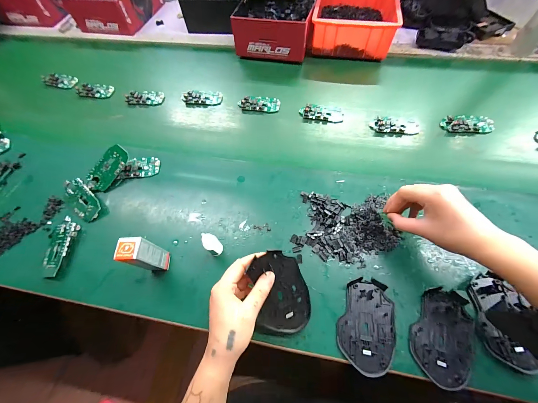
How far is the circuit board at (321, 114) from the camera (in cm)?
51.5
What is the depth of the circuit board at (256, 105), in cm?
53.8
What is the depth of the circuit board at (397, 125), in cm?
48.7
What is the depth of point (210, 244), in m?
0.34
